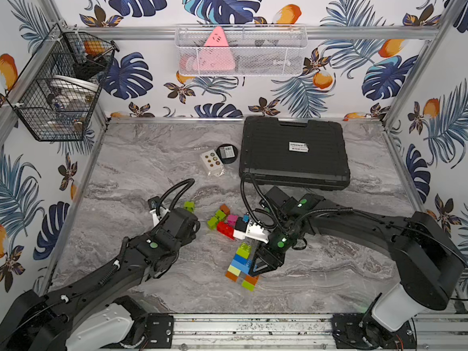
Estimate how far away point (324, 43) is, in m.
1.01
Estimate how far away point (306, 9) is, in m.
0.93
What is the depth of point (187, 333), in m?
0.77
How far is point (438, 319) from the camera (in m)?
0.79
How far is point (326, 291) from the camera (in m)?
0.83
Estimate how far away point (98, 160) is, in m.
1.12
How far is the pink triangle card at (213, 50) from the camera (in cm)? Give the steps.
True size ~ 12.0 cm
Opposite edges: (213, 29), (213, 70)
Size in pixels = 70 - 29 = 41 px
Focal length ~ 300 px
Depth = focal length * true size / size in pixels = 300 * 12.0 / 41 = 87.8 cm
